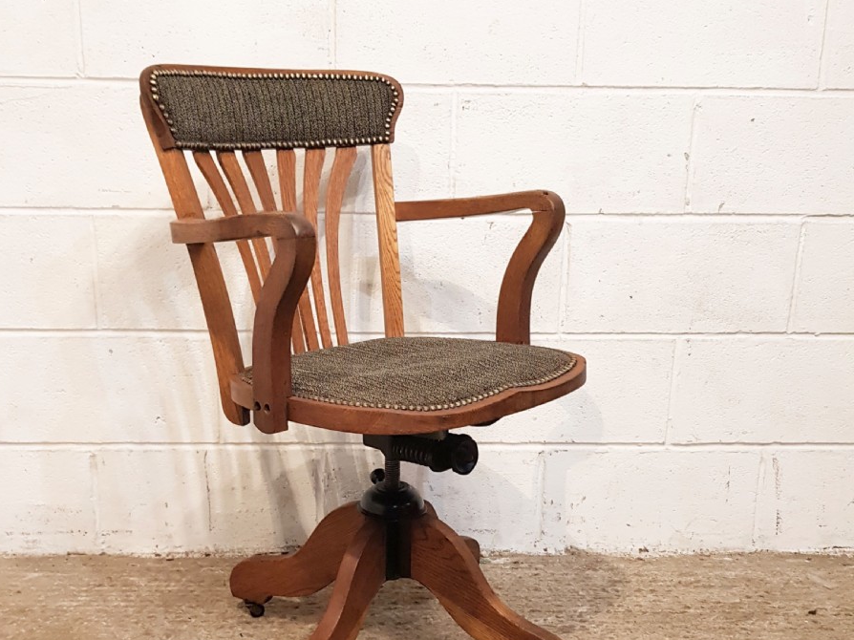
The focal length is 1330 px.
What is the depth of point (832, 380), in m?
2.356
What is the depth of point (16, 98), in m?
2.202
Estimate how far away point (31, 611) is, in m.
2.183
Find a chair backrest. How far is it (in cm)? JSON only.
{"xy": [284, 130], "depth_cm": 202.8}
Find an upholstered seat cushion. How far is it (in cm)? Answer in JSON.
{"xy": [420, 371], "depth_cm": 179.9}
